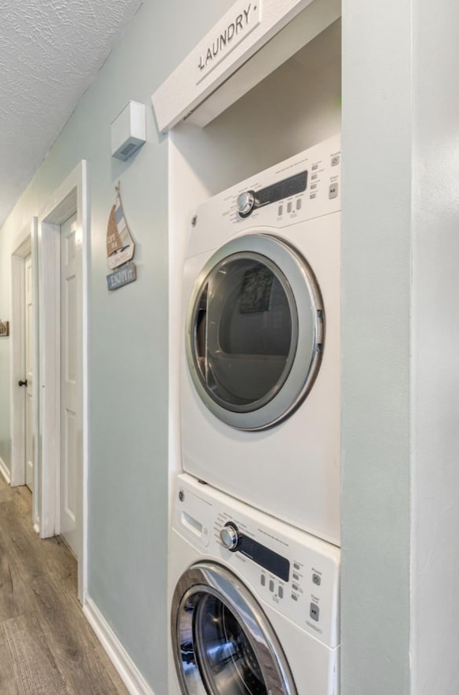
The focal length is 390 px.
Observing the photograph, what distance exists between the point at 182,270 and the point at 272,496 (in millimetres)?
740

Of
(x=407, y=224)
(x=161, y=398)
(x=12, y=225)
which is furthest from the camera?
(x=12, y=225)

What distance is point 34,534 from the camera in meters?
2.63

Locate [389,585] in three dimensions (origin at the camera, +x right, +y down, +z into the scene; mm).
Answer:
(272, 404, 656)

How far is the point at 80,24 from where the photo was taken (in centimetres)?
146

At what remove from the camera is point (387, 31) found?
68cm

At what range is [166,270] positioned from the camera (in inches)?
50.3

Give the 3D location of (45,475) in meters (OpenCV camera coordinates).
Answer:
(-1.21, 0.84, 2.54)

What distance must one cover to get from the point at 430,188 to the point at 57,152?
90.0 inches

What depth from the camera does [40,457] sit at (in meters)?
2.62

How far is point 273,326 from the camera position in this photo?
2.97ft

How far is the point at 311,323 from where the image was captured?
0.80m

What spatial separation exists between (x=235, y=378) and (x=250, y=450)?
0.18 m

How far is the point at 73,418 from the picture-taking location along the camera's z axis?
7.96ft

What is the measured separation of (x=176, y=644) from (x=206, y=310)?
984 mm

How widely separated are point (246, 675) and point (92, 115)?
2.22m

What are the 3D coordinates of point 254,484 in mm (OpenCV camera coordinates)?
(62, 334, 947)

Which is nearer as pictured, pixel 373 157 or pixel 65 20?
pixel 373 157

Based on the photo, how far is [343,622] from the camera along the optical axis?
0.73 meters

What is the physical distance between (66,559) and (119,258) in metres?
1.90

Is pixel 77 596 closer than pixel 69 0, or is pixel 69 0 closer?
pixel 69 0

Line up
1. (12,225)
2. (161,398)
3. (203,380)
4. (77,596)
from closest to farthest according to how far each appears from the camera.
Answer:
(203,380), (161,398), (77,596), (12,225)

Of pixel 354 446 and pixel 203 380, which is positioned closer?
pixel 354 446
